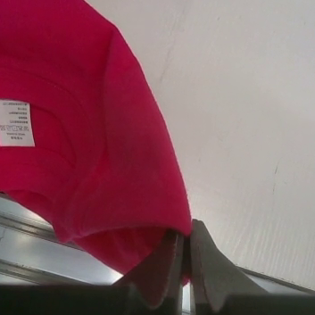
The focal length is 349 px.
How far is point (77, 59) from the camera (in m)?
0.218
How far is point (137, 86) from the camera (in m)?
0.210
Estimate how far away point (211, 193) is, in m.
0.285
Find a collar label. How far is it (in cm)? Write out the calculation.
Location: (15, 121)
Opposite edges: (11, 100), (16, 146)
Size in pixels = √((16 - 11)² + (146 - 100)²) = 46 px
Actual size ≈ 3.0 cm
Depth = focal length × actual size / size in pixels = 349 × 3.0 / 46 = 22.8 cm
